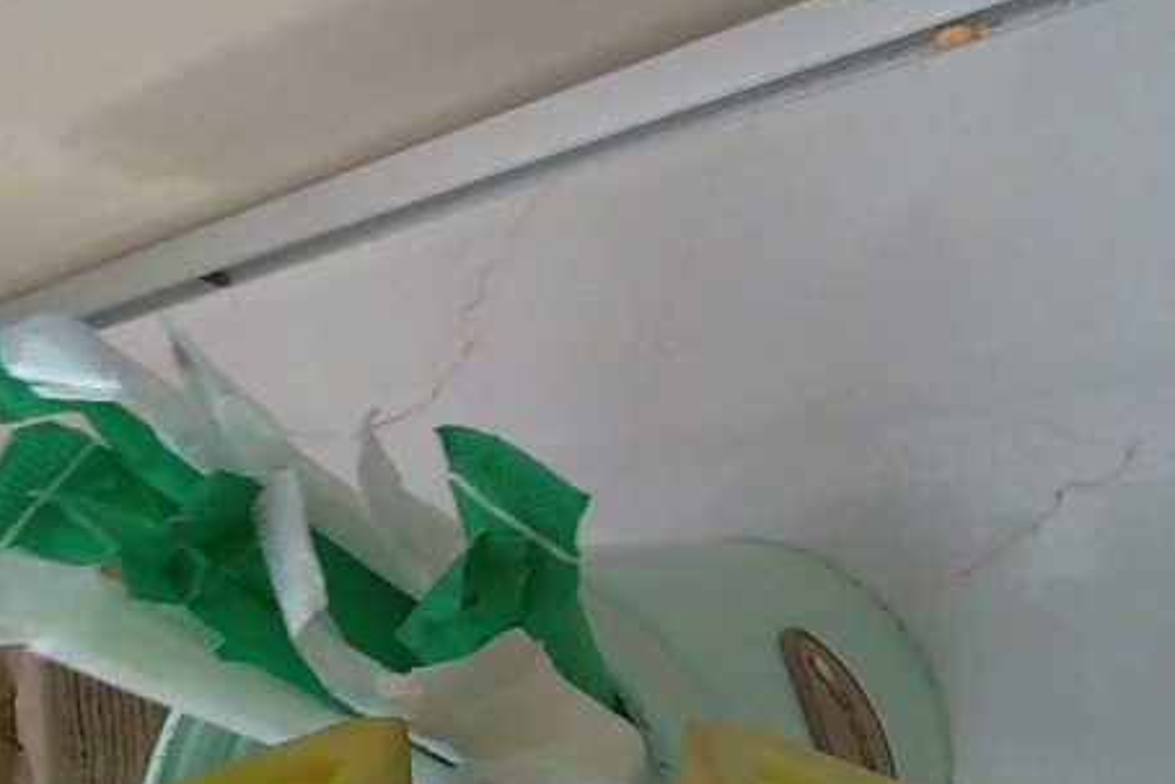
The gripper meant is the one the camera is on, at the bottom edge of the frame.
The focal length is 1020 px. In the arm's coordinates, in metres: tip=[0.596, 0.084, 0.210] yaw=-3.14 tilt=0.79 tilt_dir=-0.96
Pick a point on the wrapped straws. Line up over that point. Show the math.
Wrapped straws: pixel (265, 547)
Going straight down, the gripper lands at: (570, 759)
Gap right in the image: about -0.016 m
Gap up in the image: about 0.020 m
Image right, in the arm's axes = (cos(yaw), sin(yaw)) = (cos(-3.14), sin(-3.14)) = (-1.000, -0.002)
Image up, in the arm's axes = (-sin(yaw), cos(yaw)) = (0.002, -1.000)
Move = gap right * image right + gap up * image up = -0.016 * (-1.000, -0.002) + 0.020 * (0.002, -1.000) = (0.016, -0.020) m
New position = tip + move = (0.596, 0.084) + (0.016, -0.020) = (0.612, 0.064) m
Distance to move = sqrt(0.016^2 + (-0.020)^2) = 0.026 m
Lined up already (within 0.02 m)? 0.026 >= 0.02, so no
